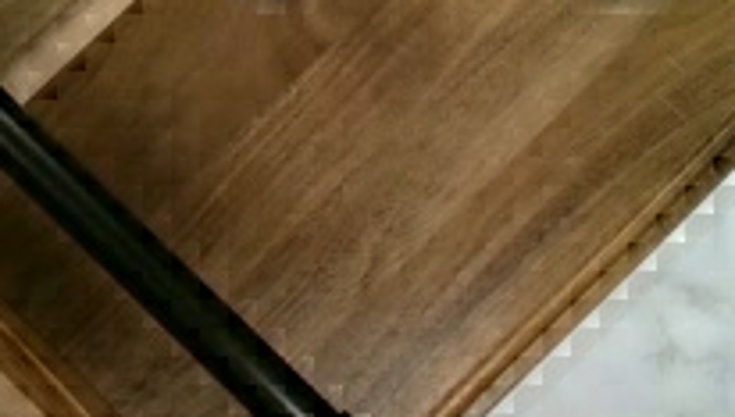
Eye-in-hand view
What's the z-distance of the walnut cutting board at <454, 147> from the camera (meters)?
0.462m
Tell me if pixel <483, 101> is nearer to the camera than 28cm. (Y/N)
N
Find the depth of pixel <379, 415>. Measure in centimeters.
43.8cm
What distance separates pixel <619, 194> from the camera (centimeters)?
46.4cm
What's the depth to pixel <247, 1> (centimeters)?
46.6cm
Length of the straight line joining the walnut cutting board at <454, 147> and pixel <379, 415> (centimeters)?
11.4cm
